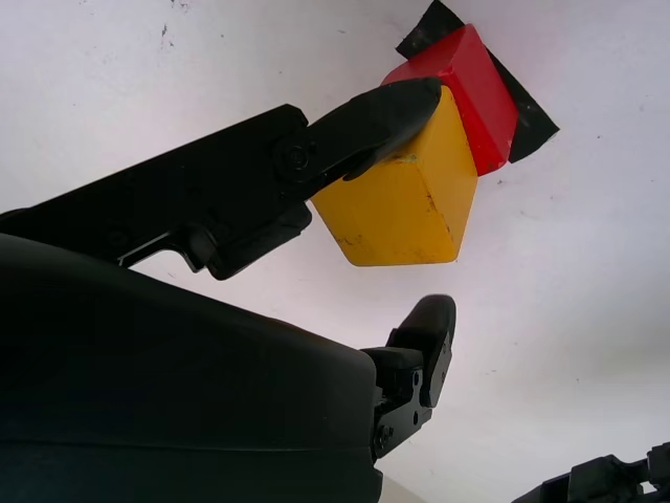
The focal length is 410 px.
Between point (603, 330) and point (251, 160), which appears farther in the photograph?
point (603, 330)

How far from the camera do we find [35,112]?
345 millimetres

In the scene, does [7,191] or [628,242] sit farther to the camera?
[7,191]

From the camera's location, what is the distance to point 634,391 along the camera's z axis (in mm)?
319

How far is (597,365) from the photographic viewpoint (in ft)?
1.034

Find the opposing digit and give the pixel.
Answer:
(428, 330)

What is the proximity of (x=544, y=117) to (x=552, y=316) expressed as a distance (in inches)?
6.25

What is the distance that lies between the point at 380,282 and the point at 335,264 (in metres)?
0.041

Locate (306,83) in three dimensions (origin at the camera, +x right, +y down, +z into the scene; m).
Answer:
(-0.022, -0.098, 0.238)

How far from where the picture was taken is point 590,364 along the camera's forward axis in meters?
0.317

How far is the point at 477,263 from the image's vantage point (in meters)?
0.295

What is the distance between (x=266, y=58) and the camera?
23.6cm

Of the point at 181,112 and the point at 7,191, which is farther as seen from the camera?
the point at 7,191

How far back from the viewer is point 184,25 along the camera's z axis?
23.8cm

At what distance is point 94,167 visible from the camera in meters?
0.373

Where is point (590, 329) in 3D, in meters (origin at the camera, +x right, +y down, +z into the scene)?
(0.176, 0.055, 0.291)

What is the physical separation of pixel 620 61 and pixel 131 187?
0.199m

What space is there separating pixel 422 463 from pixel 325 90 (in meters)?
0.593
